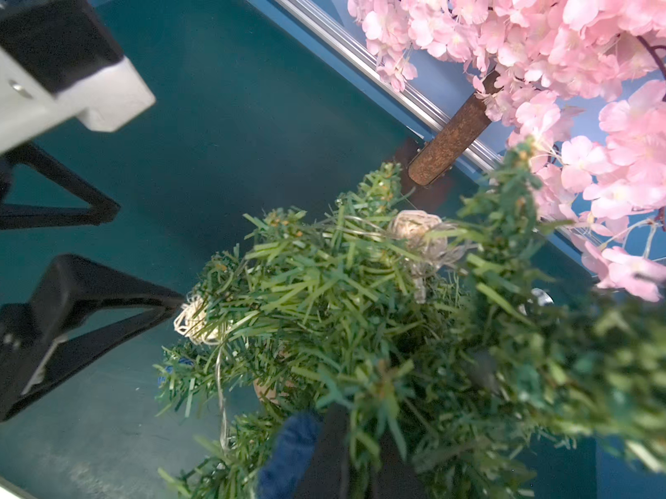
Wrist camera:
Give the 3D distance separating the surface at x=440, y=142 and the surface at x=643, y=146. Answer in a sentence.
The surface at x=643, y=146 lies at a distance from the surface at x=440, y=142 of about 30.9cm.
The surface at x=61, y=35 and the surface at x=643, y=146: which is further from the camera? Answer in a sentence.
Ranking the surface at x=61, y=35 and the surface at x=643, y=146 by depth, the farther comes out as the surface at x=643, y=146.
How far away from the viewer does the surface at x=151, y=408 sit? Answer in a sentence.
The distance from the camera to the surface at x=151, y=408 is 33.7cm.
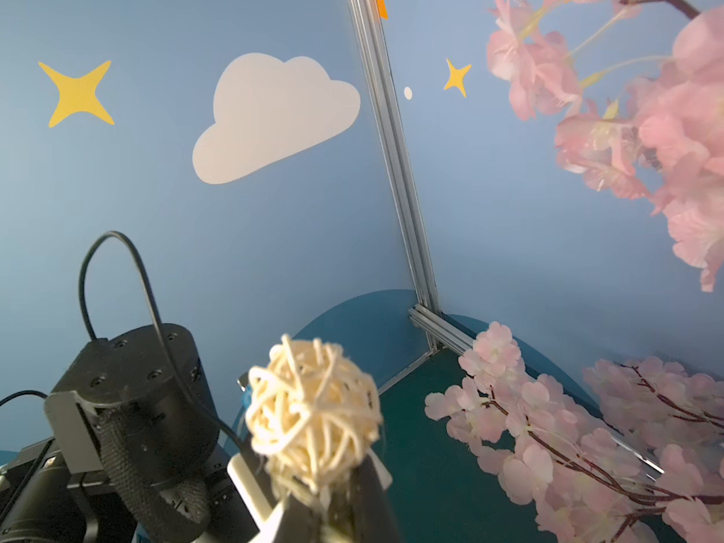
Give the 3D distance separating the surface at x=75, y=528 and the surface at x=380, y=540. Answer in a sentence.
The surface at x=380, y=540 lies at a distance from the surface at x=75, y=528 of about 23.0cm.
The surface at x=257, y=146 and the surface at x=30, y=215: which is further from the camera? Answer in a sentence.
Ranking the surface at x=257, y=146 and the surface at x=30, y=215 by depth, the farther comes out as the surface at x=257, y=146.
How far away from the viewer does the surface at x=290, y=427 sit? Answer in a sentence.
The distance from the camera to the surface at x=290, y=427 is 8.6cm.
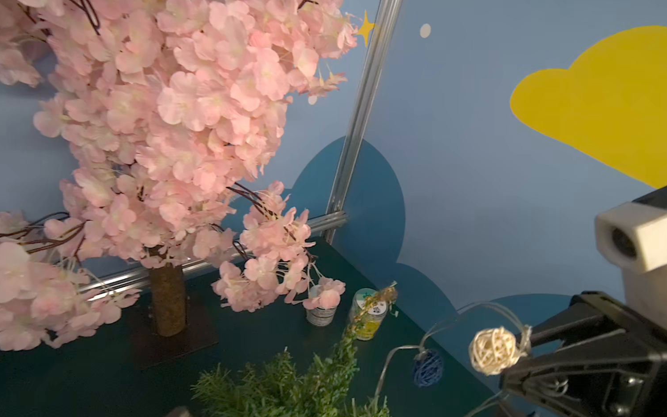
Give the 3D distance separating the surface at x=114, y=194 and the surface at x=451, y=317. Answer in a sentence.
The surface at x=451, y=317 lies at a distance from the surface at x=114, y=194 of about 74.5cm.
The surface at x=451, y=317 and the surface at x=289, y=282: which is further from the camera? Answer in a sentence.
Ranking the surface at x=451, y=317 and the surface at x=289, y=282 by depth, the farther comes out as the surface at x=451, y=317.
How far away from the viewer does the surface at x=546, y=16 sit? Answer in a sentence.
The distance from the camera to the surface at x=546, y=16 is 52.1cm.
